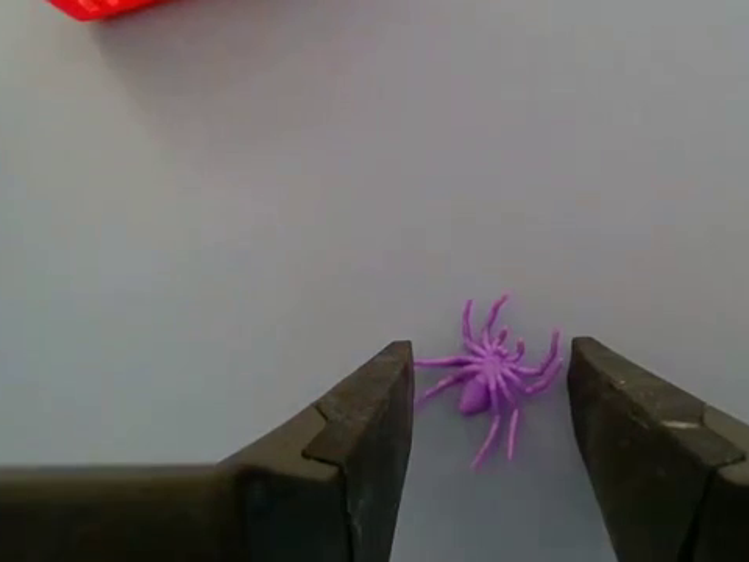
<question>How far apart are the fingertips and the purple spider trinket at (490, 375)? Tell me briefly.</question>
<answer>roughly 0.1 inches</answer>
